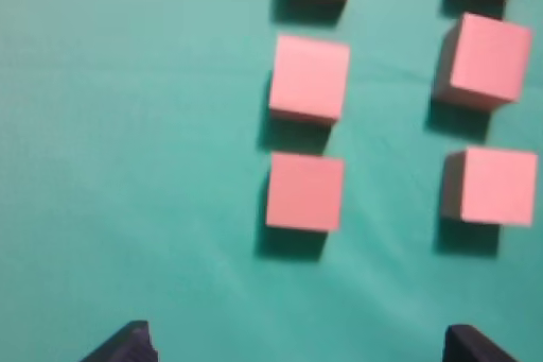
**Question:** What's the actual width across the pink cube seen at (307, 183)?
**Answer:** 3cm.

